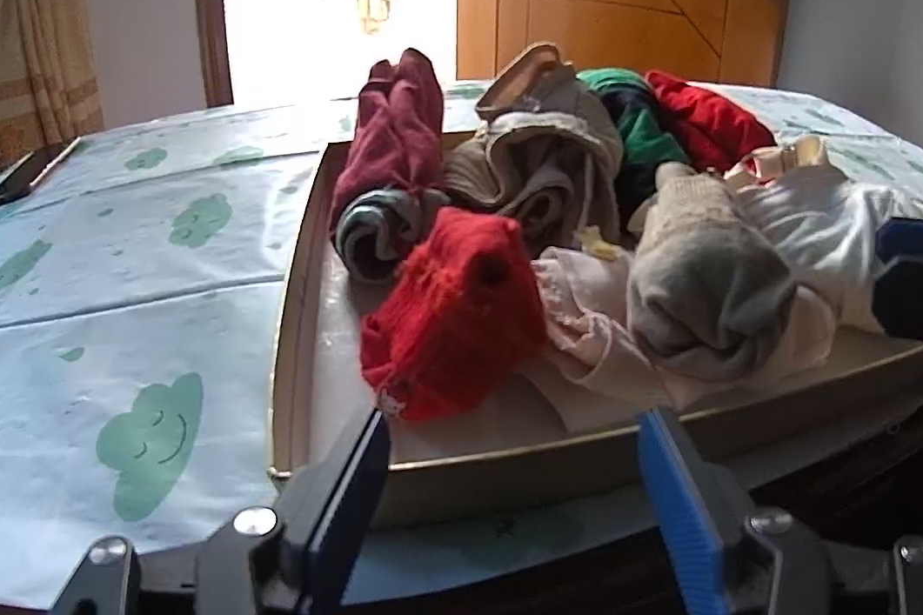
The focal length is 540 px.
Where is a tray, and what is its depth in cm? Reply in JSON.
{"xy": [500, 457], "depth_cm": 12.5}
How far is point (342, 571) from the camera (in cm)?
7.8
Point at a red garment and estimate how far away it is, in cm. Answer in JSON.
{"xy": [462, 315], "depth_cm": 14.9}
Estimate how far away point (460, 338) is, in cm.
15.0
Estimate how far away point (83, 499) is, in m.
0.124
